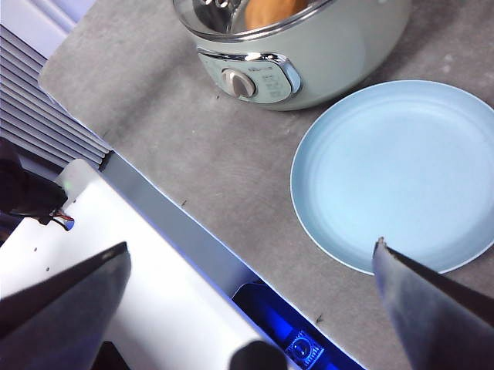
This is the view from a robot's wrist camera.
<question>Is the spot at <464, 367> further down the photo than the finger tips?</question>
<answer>Yes.</answer>
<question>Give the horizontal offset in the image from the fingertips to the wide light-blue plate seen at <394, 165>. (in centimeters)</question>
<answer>Looks like 14.1 centimeters right.</answer>
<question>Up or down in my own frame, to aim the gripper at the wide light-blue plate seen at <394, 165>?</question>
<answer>In the tool frame, pointing straight at the wide light-blue plate seen at <394, 165> requires the gripper to move down.</answer>
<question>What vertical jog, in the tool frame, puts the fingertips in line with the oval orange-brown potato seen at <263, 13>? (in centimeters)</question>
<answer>The TCP, moving up or down in the gripper's own frame to center on the oval orange-brown potato seen at <263, 13>, needs to go 10.7 centimeters up.</answer>
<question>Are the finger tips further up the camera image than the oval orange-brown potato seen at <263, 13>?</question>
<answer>No.</answer>
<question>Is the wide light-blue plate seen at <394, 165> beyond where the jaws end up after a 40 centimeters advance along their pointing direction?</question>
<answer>No</answer>
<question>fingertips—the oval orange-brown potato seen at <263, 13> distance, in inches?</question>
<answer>Around 12.5 inches to the oval orange-brown potato seen at <263, 13>.</answer>
